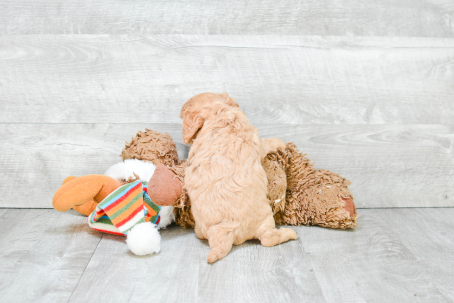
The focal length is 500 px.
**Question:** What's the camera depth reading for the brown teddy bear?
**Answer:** Around 0.75m

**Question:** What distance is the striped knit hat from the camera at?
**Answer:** Around 0.70m

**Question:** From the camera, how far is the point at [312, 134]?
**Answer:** Around 0.84m

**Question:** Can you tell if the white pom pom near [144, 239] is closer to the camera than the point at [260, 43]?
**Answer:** Yes

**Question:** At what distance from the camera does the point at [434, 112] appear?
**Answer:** Around 0.85m

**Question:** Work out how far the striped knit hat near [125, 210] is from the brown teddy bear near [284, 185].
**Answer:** Around 0.24m

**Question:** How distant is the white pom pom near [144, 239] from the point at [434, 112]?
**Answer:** Around 0.54m

